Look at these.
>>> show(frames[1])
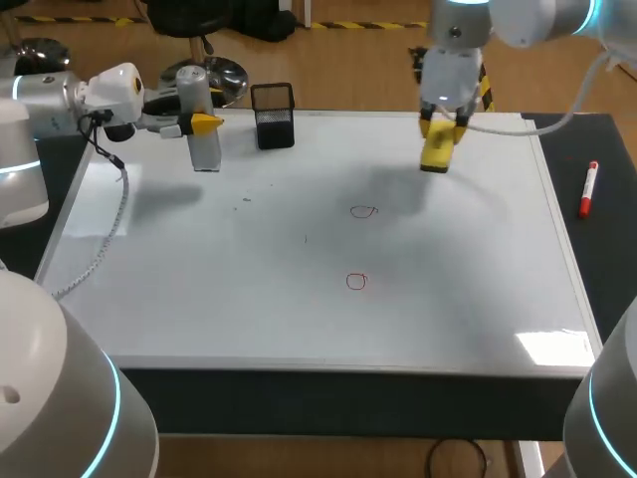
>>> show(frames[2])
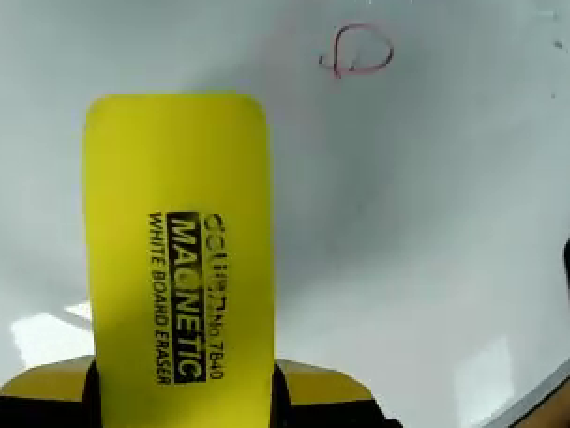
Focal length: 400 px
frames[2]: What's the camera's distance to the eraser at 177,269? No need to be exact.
about 0.09 metres
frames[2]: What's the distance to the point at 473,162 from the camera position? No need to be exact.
about 0.23 metres
